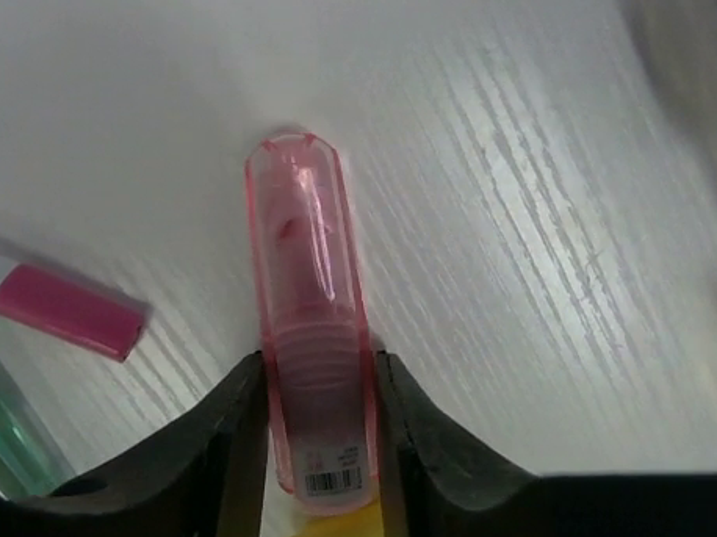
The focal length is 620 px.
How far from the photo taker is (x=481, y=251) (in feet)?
0.48

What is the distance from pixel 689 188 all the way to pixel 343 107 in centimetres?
8.4

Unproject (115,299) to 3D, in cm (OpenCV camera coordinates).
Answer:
(-5.8, 0.7, 14.5)

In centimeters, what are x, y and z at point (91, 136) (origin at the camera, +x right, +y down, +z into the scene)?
(-5.9, -2.9, 13.6)

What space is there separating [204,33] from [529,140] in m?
0.08

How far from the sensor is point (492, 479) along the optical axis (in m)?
0.07

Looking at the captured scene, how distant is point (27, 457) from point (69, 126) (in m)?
0.08

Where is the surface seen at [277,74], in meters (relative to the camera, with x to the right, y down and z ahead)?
(-0.018, -0.042, 0.135)

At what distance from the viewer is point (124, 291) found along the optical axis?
145 millimetres

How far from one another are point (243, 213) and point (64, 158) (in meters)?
0.04

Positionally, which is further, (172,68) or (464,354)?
(464,354)

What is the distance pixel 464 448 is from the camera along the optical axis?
87 mm

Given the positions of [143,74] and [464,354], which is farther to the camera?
[464,354]

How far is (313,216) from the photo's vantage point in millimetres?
136

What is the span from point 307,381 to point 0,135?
0.09 meters

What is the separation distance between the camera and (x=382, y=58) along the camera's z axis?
0.14 m

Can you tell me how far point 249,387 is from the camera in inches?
4.64

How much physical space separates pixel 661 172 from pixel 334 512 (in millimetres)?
111

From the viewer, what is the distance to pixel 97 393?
0.15 m

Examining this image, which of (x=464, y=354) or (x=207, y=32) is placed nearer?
(x=207, y=32)

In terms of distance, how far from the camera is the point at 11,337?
146 mm
